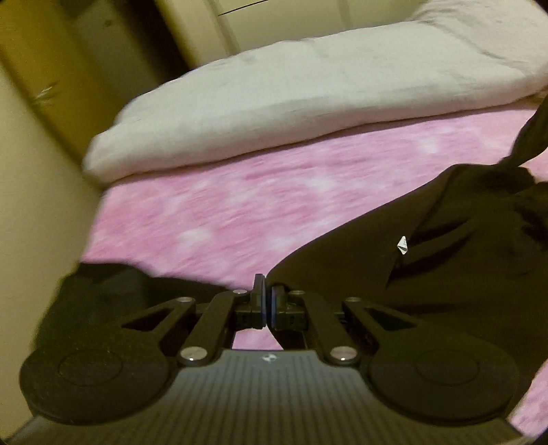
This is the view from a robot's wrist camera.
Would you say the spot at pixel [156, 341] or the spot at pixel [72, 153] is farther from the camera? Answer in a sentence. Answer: As for the spot at pixel [156, 341] and the spot at pixel [72, 153], the farther away is the spot at pixel [72, 153].
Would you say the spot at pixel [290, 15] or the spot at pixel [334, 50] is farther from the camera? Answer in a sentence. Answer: As for the spot at pixel [290, 15] and the spot at pixel [334, 50], the farther away is the spot at pixel [290, 15].
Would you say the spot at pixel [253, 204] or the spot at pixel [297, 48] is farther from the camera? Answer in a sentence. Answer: As for the spot at pixel [253, 204] and the spot at pixel [297, 48], the farther away is the spot at pixel [297, 48].
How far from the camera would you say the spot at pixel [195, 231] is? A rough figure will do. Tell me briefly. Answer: The spot at pixel [195, 231] sits 51 cm from the camera.
